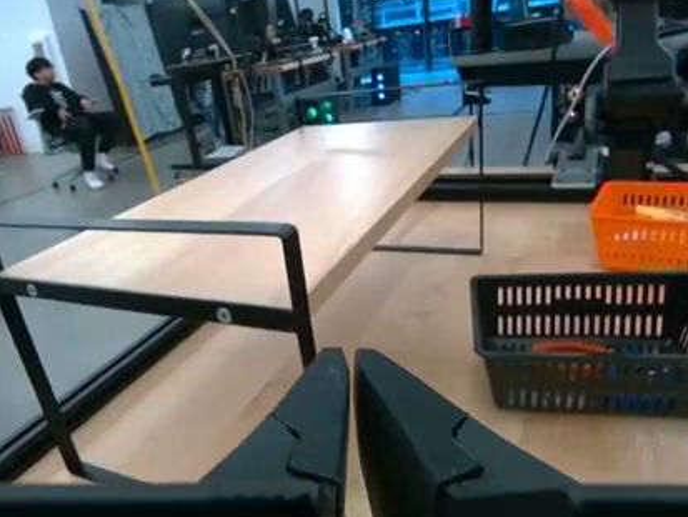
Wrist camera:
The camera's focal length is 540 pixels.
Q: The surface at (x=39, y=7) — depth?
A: about 399.4 centimetres
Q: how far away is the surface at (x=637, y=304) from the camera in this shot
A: about 41.0 centimetres
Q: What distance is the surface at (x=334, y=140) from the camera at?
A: about 51.9 centimetres
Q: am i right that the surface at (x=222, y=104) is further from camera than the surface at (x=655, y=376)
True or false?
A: true
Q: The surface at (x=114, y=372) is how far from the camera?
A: about 42.2 centimetres
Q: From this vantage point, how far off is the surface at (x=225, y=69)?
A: about 366.4 centimetres
